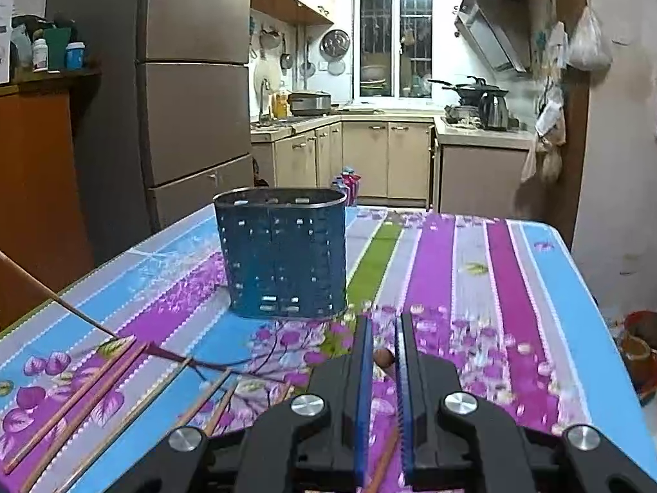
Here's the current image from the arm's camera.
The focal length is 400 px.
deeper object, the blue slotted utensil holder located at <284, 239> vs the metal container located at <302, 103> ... the metal container
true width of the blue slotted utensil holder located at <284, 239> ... 14.5cm
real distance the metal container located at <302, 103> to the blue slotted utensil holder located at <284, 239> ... 293.5cm
